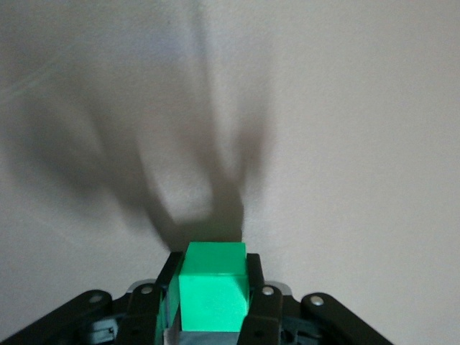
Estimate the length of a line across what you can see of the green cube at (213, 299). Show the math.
Actual span ≈ 4.5 cm
Edge pixels: (213, 242), (213, 331)
Span in pixels = 331 - 242 = 89 px
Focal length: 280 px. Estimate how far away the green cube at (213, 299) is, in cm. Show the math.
Distance from the camera = focal length × actual span / span in pixels = 280 × 4.5 / 89 = 14.2 cm
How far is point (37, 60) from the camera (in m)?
0.127
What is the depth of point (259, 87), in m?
0.145
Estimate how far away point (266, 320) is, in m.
0.091
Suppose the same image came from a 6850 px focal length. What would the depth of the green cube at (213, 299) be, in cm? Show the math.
Distance from the camera = focal length × actual span / span in pixels = 6850 × 4.5 / 89 = 346.3 cm
